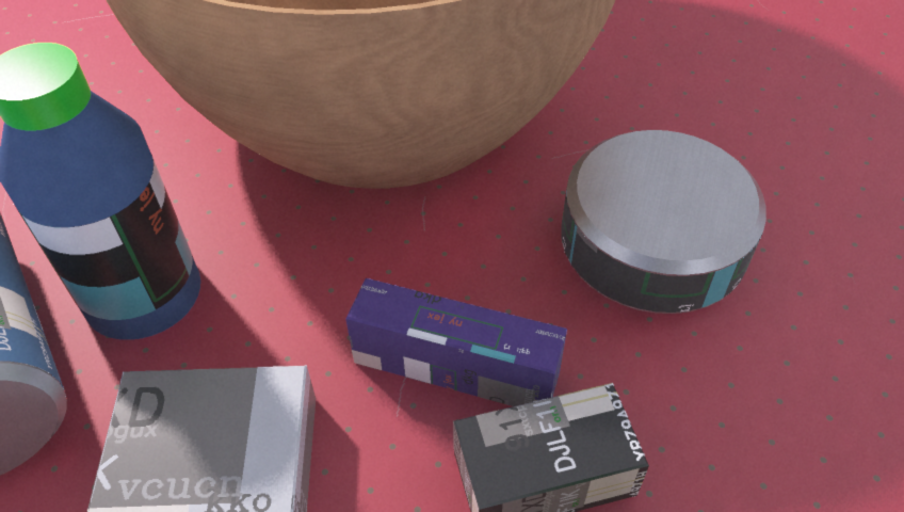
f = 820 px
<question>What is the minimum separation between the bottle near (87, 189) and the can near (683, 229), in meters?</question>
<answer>0.164 m.</answer>
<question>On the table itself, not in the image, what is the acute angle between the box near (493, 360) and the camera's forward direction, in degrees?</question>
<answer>72°.</answer>
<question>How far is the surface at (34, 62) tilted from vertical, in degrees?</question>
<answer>90°.</answer>
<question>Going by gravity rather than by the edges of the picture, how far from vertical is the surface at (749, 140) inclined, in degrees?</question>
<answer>90°.</answer>
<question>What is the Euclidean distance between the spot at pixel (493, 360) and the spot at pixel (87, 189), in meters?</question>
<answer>0.155 m.</answer>
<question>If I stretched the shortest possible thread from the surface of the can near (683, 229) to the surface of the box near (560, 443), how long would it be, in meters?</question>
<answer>0.052 m.</answer>
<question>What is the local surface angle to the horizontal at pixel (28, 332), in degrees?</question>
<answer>69°.</answer>
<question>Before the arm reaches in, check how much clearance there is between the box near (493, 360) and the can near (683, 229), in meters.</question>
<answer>0.042 m.</answer>
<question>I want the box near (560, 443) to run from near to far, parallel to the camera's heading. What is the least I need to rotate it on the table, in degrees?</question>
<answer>76°.</answer>
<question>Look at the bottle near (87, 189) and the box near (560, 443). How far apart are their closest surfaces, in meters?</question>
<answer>0.133 m.</answer>
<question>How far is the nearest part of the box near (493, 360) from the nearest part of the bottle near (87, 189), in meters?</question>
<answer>0.079 m.</answer>
